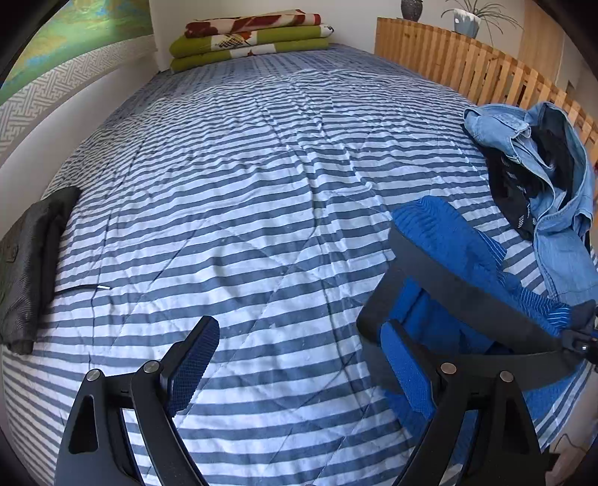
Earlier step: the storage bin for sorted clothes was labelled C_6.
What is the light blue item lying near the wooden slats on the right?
A denim garment
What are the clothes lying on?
A bed with a striped cover
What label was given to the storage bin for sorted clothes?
The storage bin for sorted clothes was labelled C_6.
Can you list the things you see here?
There is a striped bed with a denim garment, a bright blue garment with a dark band, a dark folded garment and a stack of folded green and red textiles, plus a slatted wooden headboard, a plant in a pot and two gripper fingers.
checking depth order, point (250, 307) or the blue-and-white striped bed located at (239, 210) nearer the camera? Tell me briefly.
Point (250, 307), by the look of it.
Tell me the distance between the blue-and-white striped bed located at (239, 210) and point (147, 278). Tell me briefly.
approx 12.0 centimetres
